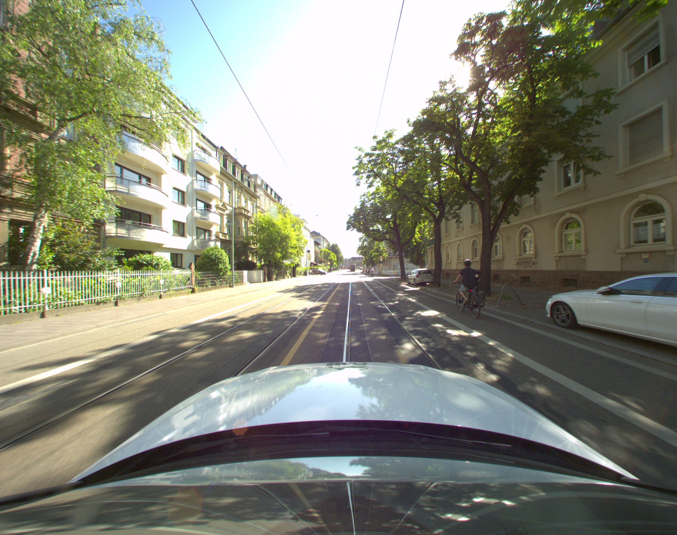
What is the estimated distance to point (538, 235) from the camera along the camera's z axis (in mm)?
13997

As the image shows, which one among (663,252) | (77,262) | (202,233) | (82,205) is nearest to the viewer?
(663,252)

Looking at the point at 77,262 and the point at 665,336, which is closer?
the point at 665,336

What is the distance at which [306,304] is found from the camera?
35.7 feet

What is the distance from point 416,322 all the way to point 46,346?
8522mm

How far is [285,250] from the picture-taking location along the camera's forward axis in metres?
32.7

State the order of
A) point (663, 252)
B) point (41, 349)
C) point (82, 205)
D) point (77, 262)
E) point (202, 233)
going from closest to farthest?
point (41, 349) < point (663, 252) < point (82, 205) < point (77, 262) < point (202, 233)

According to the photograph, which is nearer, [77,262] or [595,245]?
[595,245]

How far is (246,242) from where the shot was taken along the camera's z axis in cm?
3315

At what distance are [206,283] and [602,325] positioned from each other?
19.1 meters

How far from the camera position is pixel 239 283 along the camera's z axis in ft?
72.7

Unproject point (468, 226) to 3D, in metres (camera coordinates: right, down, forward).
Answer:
(11.05, -3.43, 22.26)

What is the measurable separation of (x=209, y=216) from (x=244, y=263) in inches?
321

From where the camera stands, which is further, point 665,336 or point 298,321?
point 298,321

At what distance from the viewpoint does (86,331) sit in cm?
654

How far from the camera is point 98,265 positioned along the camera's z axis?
44.1 feet

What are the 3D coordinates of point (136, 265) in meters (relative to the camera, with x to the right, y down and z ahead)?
(-13.36, -0.06, 16.37)

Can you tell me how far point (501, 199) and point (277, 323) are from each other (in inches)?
452

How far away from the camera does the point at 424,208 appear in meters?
17.6

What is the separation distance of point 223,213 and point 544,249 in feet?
103

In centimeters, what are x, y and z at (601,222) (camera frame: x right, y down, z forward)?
(1069, -177, 1047)

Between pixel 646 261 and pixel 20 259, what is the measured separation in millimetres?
25285

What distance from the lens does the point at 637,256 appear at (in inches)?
363
